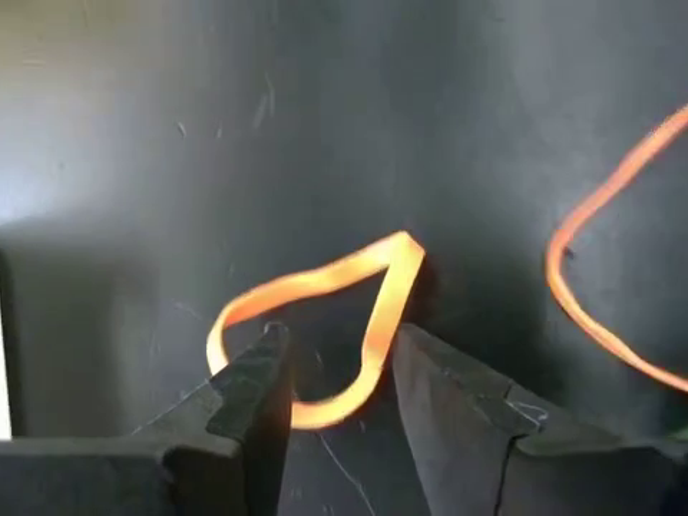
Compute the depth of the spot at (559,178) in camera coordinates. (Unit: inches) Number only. 4.6
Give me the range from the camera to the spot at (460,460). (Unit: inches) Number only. 2.9
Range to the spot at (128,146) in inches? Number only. 6.0
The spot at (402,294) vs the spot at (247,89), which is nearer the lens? spot at (402,294)
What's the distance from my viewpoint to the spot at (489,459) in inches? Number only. 2.5
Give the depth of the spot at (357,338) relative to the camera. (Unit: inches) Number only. 5.0
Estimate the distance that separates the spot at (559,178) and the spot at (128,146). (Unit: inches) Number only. 5.2
